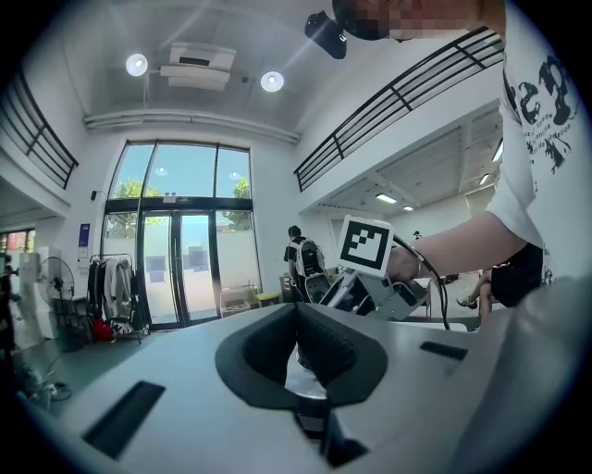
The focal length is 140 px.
the surface at (x=178, y=318) → the surface at (x=274, y=211) length - 12.6 feet
depth of the surface at (x=274, y=211) - 13.6 feet
straight-line distance the surface at (x=295, y=152) to the surface at (x=192, y=314) - 20.2 feet
farther of the surface at (x=178, y=318) and the surface at (x=408, y=196) - the surface at (x=408, y=196)
